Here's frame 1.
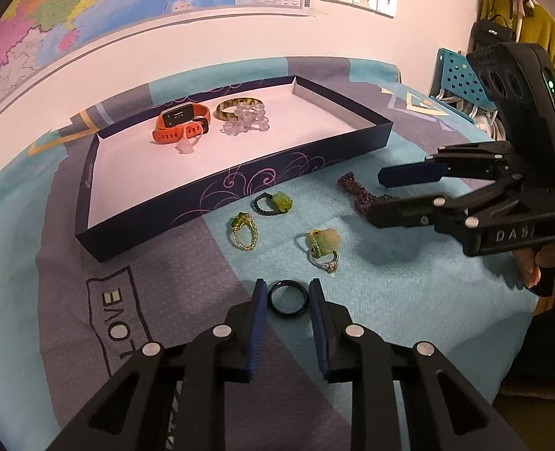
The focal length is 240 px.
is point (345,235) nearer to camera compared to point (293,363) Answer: Nope.
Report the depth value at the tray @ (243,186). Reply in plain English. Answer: From the look of it, the tray @ (243,186) is 166 mm from the camera.
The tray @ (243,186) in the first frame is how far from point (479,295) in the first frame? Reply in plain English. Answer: The distance separating point (479,295) in the first frame and the tray @ (243,186) in the first frame is roughly 195 mm.
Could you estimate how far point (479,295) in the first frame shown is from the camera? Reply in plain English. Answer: The distance between the lens and point (479,295) in the first frame shown is 119 mm.
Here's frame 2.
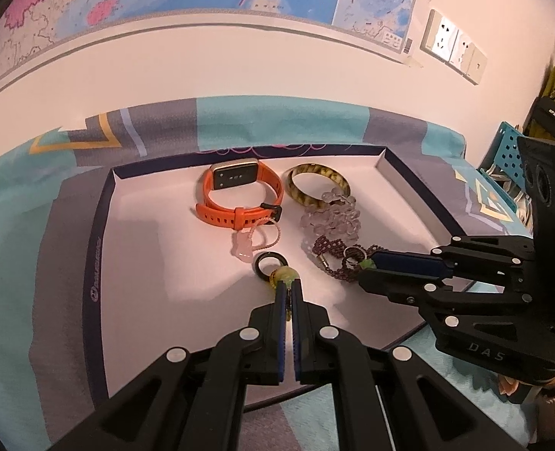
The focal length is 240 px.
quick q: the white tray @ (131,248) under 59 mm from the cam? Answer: Nope.
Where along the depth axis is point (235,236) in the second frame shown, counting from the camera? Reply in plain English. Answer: The depth of point (235,236) in the second frame shown is 167 mm.
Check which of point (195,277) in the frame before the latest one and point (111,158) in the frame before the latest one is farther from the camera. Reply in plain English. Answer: Measured from the camera, the farther of point (195,277) in the frame before the latest one and point (111,158) in the frame before the latest one is point (111,158) in the frame before the latest one.
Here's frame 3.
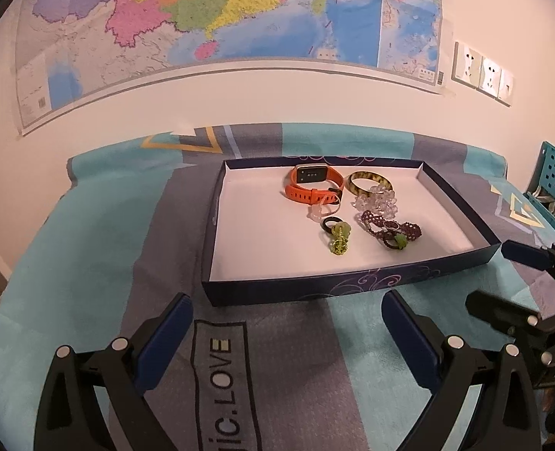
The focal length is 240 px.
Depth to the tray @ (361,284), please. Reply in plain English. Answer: The tray @ (361,284) appears at a camera distance of 165 mm.
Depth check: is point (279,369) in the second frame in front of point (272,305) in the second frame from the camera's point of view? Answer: Yep.
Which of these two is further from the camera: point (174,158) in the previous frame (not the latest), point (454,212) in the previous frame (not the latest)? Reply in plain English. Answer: Of the two, point (174,158) in the previous frame (not the latest) and point (454,212) in the previous frame (not the latest), the farther is point (454,212) in the previous frame (not the latest).
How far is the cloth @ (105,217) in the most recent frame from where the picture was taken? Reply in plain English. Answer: Looking through the camera, the cloth @ (105,217) in the most recent frame is about 246 mm away.
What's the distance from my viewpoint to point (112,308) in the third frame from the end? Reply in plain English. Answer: The depth of point (112,308) in the third frame from the end is 113 mm.
